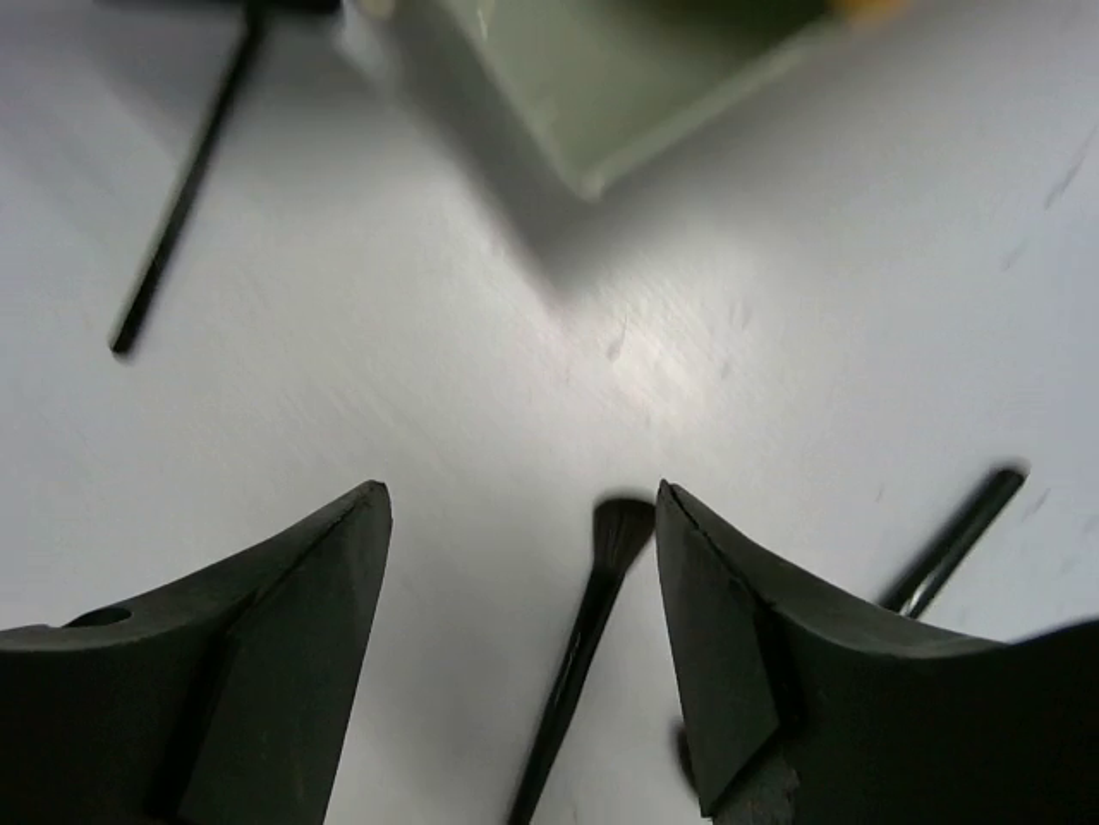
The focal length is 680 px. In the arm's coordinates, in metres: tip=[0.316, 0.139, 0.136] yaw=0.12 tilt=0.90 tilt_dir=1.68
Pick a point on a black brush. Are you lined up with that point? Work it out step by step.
Black brush: at (624, 523)
Spot straight below the gripper: (531, 468)
Gap right in the picture ≈ 0.038 m
Gap up in the picture ≈ -0.022 m
Picture right, in the arm's axes = (cos(yaw), sin(yaw)) = (cos(0.12), sin(0.12)) = (0.993, 0.120)
Picture up, in the arm's axes = (-sin(yaw), cos(yaw)) = (-0.120, 0.993)
Move = gap right × picture right + gap up × picture up = 0.038 × (0.993, 0.120) + (-0.022) × (-0.120, 0.993) = (0.040, -0.017) m
Goal = tip + move = (0.316, 0.139) + (0.040, -0.017) = (0.356, 0.122) m
Length of the move = √(0.040² + (-0.017)²) = 0.043 m
Lined up (within 0.02 m)? 0.043 ≥ 0.02, so no
